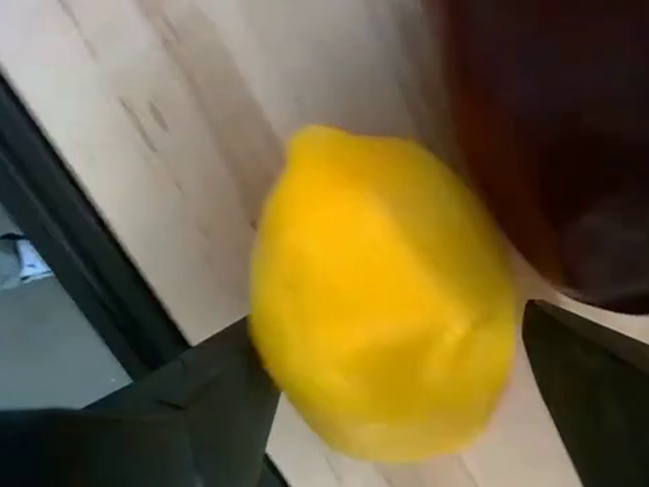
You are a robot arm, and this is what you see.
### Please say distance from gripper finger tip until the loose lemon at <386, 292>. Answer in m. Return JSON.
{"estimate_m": 0.035}

